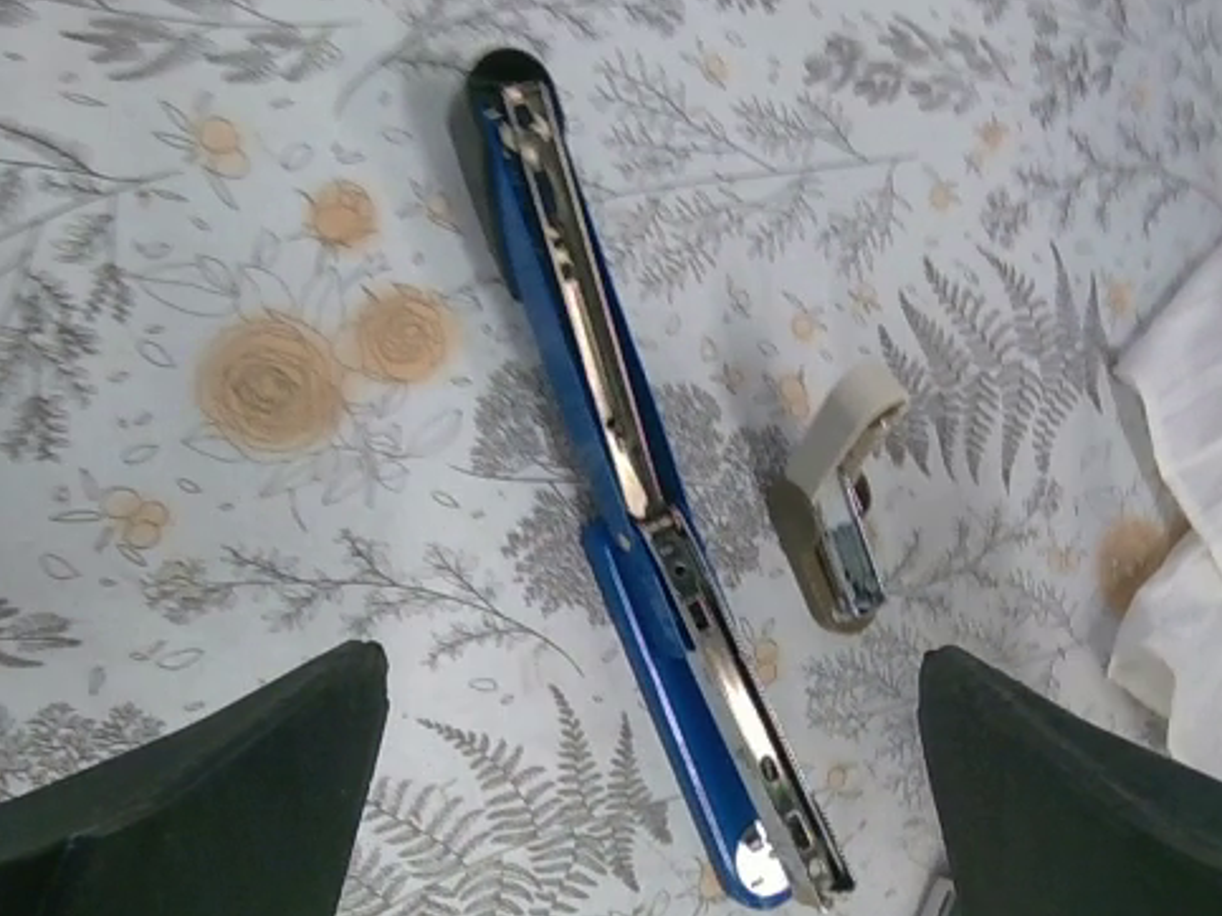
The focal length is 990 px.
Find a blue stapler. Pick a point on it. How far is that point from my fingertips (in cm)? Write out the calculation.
Where the fingertips would meet: pixel (646, 663), depth ≈ 14.9 cm
Blue stapler: pixel (762, 828), depth ≈ 34.0 cm
Ahead = object depth − fingertip depth = 34.0 − 14.9 = 19.1 cm
Right of the fingertips ≈ 3.5 cm
Down from the fingertips ≈ 8.1 cm
Distance = √(ahead² + right² + down²) = √(19.1² + 3.5² + 8.1²) = 21.0 cm
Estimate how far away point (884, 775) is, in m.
0.381
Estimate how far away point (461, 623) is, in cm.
30.7
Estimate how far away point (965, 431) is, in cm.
40.0
